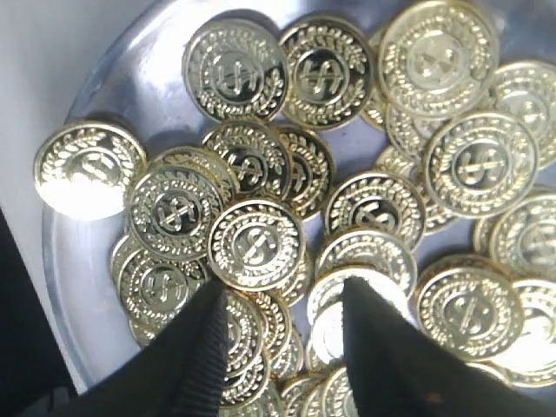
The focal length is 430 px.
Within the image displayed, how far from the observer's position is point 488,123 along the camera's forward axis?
135 mm

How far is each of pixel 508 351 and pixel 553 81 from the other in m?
0.091

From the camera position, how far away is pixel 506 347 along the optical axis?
0.148m

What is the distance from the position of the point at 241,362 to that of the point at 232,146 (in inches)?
3.15

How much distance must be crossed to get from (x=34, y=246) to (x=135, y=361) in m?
0.109

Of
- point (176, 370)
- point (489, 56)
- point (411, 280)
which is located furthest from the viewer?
point (411, 280)

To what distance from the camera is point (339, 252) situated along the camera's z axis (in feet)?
0.494

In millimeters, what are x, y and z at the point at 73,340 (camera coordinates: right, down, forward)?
(-73, 54, 156)

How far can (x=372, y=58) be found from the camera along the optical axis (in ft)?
0.442

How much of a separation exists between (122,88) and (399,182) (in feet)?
0.315

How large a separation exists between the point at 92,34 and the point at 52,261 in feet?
0.257

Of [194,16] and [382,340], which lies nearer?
[382,340]

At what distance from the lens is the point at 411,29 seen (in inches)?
5.12

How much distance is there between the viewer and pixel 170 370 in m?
0.075

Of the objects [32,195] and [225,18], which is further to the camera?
[32,195]

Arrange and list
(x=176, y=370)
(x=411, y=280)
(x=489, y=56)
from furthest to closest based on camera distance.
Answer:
(x=411, y=280), (x=489, y=56), (x=176, y=370)

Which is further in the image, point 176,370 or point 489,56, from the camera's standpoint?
point 489,56

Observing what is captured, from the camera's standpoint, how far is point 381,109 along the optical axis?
140mm

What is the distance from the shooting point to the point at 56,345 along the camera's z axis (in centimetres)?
17.6

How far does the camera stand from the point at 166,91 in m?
0.143

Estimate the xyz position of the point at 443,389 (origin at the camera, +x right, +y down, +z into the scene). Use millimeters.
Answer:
(26, 31, 67)

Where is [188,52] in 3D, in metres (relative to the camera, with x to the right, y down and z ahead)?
(-0.028, -0.044, 0.137)

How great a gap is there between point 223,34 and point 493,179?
98 millimetres
